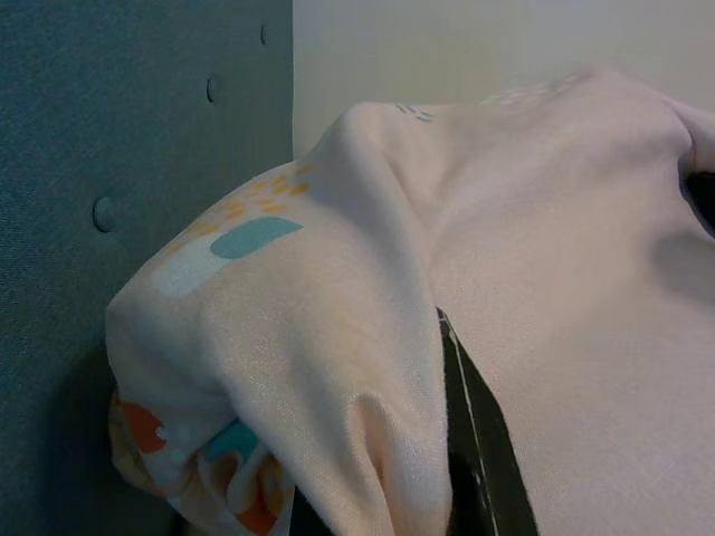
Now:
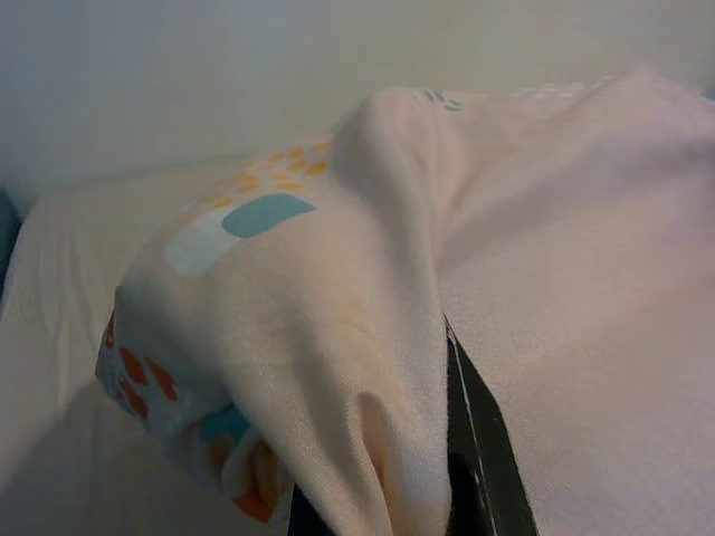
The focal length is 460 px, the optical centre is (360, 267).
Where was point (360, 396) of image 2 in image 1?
moved
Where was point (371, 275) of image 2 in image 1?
moved
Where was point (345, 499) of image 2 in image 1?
moved
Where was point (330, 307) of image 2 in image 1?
moved
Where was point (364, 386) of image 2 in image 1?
moved
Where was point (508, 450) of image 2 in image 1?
on the gripper
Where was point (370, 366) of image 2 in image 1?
moved
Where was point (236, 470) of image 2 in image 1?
on the gripper
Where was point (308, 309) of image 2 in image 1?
moved
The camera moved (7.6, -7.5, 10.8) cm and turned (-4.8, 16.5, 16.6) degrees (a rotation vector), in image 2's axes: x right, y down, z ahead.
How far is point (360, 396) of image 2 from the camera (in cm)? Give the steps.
Match in image 1: it moved, so can't triangulate
Estimated depth ≈ 6.5 cm
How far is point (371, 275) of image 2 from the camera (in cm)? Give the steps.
Match in image 1: it moved, so can't triangulate
Estimated depth ≈ 8.5 cm
